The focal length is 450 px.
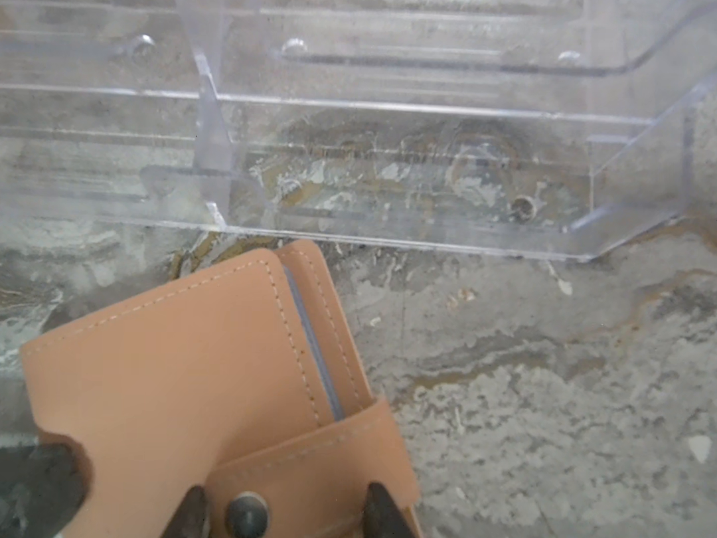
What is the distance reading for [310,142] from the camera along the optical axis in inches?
5.05

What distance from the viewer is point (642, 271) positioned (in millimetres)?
131

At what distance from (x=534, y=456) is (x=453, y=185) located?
69mm

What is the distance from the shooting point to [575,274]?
0.426 feet

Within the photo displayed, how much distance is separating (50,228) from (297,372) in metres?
0.084

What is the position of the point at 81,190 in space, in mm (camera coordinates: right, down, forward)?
(-83, -22, 121)

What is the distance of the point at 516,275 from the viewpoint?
12.9 cm

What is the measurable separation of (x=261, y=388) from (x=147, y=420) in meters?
0.027

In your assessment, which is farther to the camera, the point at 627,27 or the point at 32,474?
the point at 627,27

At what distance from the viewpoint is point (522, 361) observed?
0.126m

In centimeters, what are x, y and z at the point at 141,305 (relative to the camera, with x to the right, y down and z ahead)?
(-5.3, 0.8, 10.3)

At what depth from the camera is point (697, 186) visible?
13.5 centimetres

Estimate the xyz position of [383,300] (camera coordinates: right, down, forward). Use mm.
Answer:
(6, 8, 125)

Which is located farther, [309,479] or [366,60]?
[366,60]

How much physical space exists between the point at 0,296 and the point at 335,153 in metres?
0.105

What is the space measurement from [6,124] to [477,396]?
15.7 cm

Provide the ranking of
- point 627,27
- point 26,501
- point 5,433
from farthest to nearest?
1. point 627,27
2. point 5,433
3. point 26,501

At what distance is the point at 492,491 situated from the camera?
0.122 metres

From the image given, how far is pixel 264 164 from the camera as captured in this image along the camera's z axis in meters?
0.127

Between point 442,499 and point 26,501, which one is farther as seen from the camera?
point 442,499

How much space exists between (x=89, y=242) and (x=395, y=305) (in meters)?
0.090

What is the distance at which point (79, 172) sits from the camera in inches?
4.80

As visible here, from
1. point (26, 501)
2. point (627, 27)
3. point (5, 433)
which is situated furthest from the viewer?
point (627, 27)
